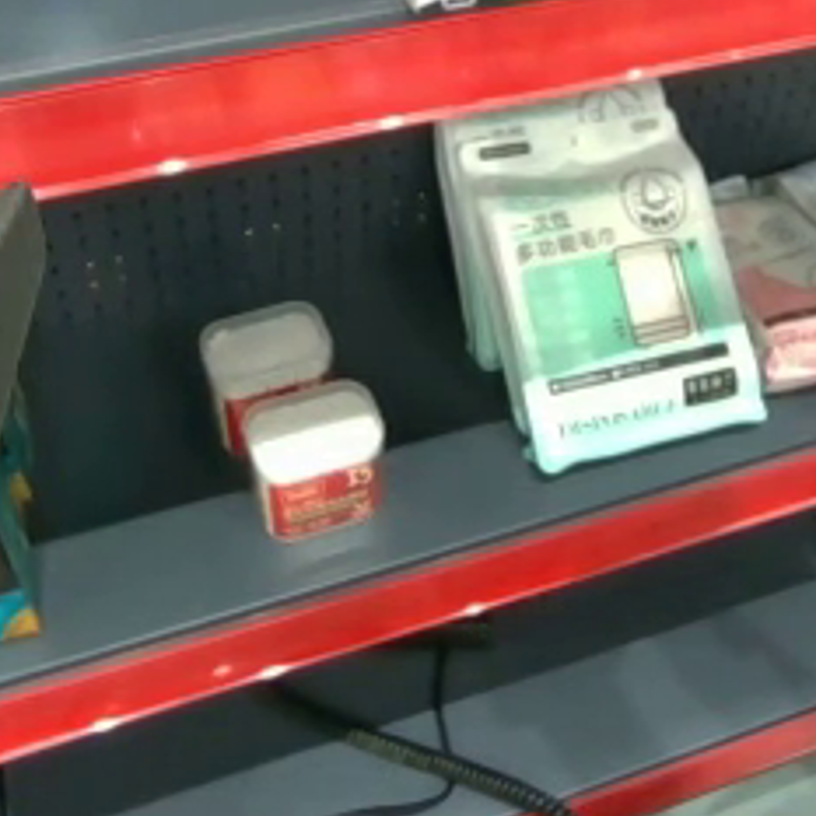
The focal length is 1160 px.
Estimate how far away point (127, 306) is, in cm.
86.3
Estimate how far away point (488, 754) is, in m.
1.07
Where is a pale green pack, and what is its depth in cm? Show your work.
Pixel: (632, 376)
Endpoints: (572, 140), (650, 445)
Size in the image = √((650 - 572)² + (445 - 140)²) = 315 px
Actual size ≈ 22.4 cm
Distance from the camera = focal length × actual size / size in the image = 1160 × 22.4 / 315 = 82.5 cm
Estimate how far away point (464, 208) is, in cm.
82.5
